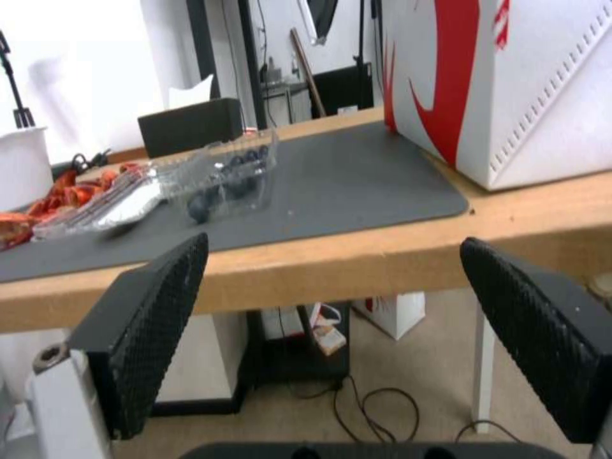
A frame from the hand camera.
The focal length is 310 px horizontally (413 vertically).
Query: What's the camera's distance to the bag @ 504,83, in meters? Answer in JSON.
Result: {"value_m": 0.183}
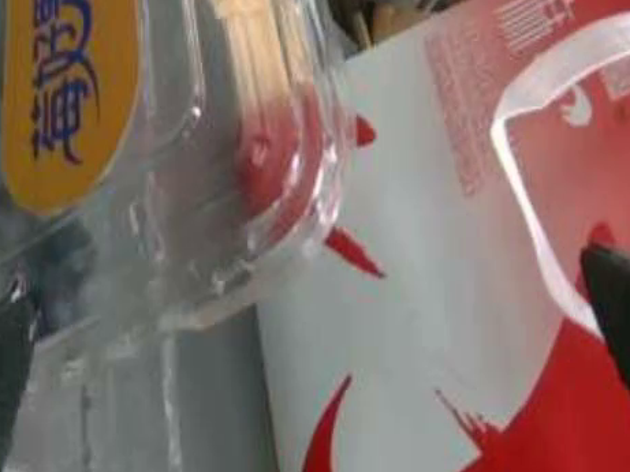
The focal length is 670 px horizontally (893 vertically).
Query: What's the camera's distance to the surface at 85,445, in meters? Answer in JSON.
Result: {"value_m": 0.222}
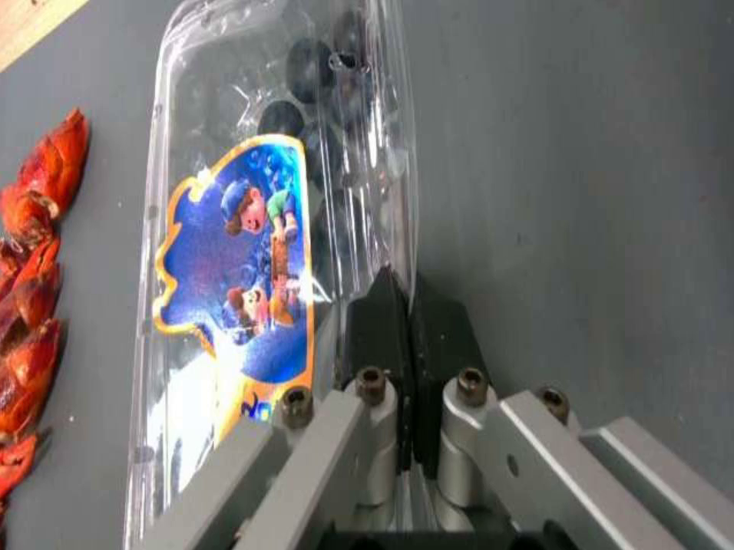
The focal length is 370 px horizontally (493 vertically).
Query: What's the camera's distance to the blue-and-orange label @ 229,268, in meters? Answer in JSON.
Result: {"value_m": 0.157}
